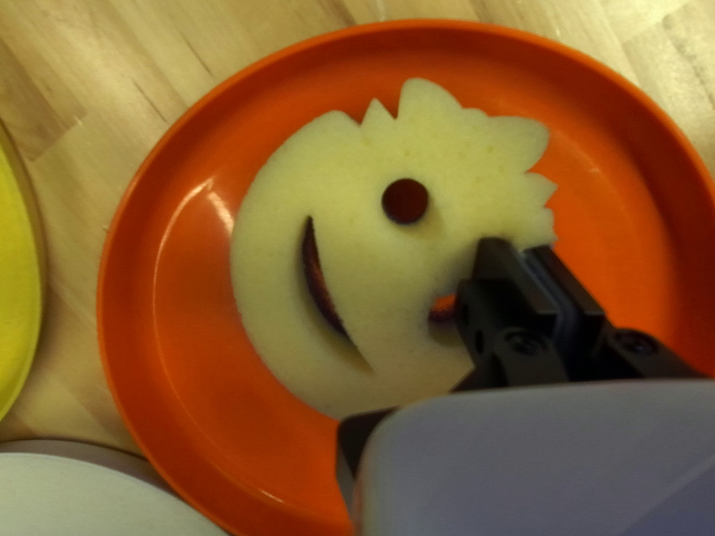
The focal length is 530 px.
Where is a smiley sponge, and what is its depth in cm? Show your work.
Position in the image: (376, 362)
Edges: (287, 388), (469, 109)
Size in pixels = √((469 - 287)² + (388 - 109)²) = 333 px
Real size ≈ 10.3 cm
Depth = focal length × real size / size in pixels = 530 × 10.3 / 333 = 16.4 cm
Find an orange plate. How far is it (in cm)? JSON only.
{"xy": [234, 439], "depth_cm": 26.5}
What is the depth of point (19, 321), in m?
0.254
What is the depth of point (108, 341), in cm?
22.8
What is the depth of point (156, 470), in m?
0.273
